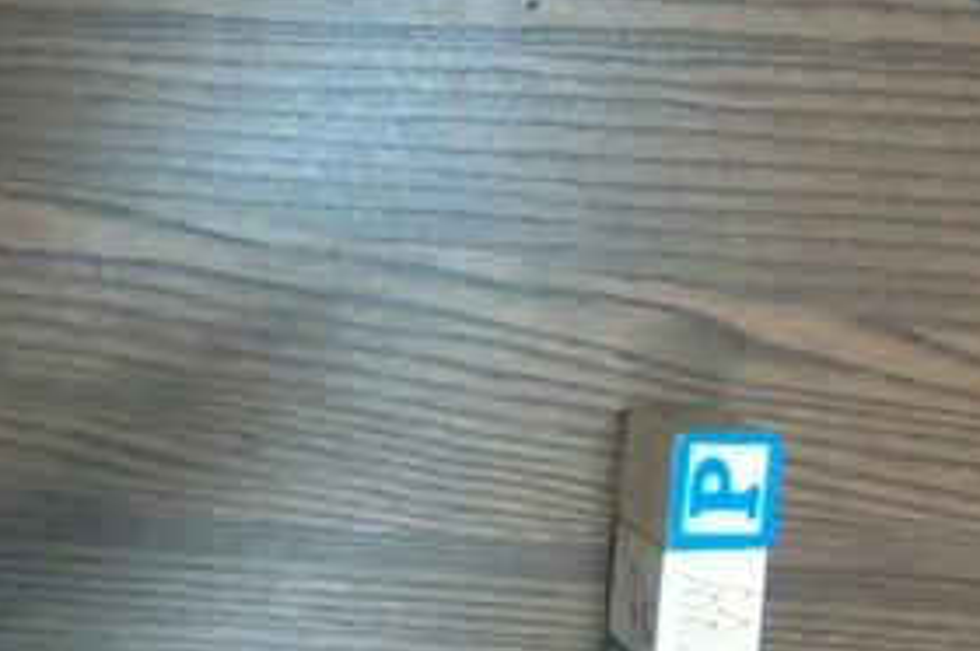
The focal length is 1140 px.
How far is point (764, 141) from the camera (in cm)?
31.4
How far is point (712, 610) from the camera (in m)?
0.282
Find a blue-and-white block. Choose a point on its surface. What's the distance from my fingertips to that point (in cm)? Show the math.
Where the fingertips would meet: pixel (458, 629), depth ≈ 9.5 cm
Blue-and-white block: pixel (701, 463), depth ≈ 27.9 cm
Forward = object depth − fingertip depth = 27.9 − 9.5 = 18.4 cm
Right of the fingertips ≈ 5.8 cm
Down from the fingertips ≈ 2.4 cm
Straight-line distance = √(forward² + right² + down²) = √(18.4² + 5.8² + 2.4²) = 19.4 cm
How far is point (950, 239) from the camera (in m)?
0.334
